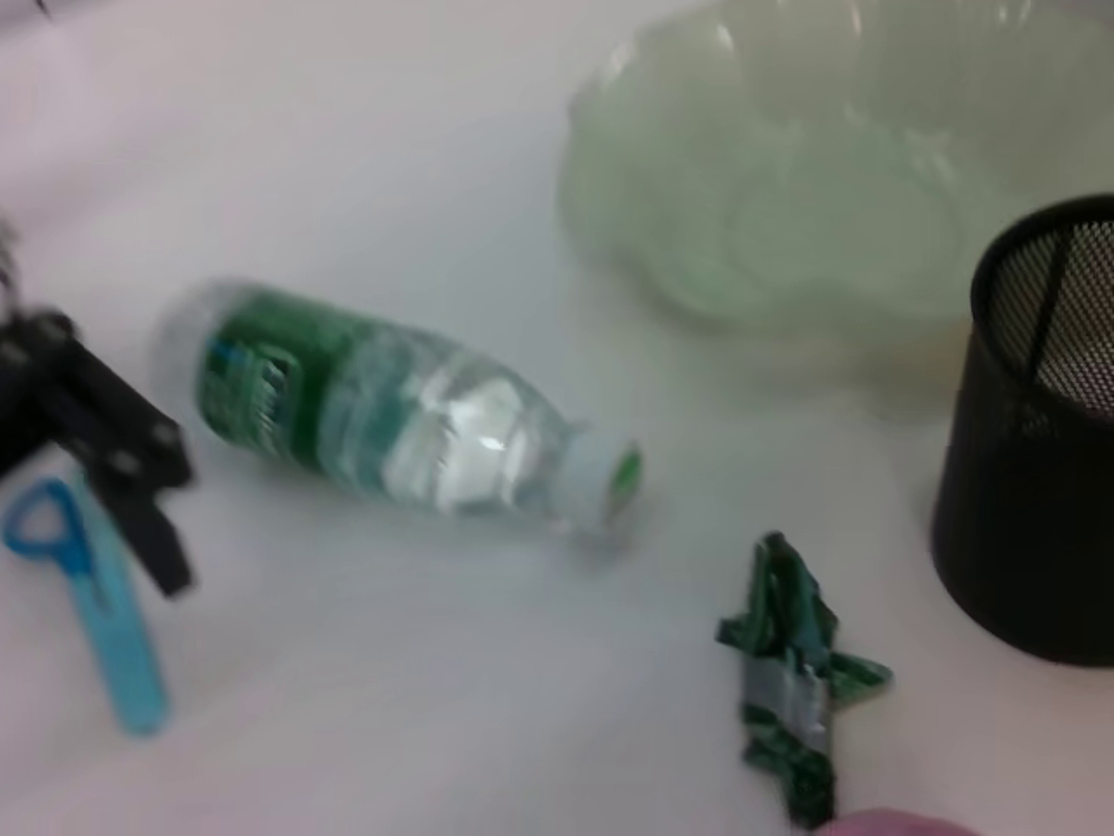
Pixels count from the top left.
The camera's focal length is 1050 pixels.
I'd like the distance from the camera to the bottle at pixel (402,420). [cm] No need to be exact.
33 centimeters
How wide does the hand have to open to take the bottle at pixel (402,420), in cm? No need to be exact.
6 centimeters
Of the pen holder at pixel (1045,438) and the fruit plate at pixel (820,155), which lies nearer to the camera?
the pen holder
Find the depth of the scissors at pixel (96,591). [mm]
360 millimeters
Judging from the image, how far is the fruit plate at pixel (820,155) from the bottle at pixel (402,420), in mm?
236 millimeters
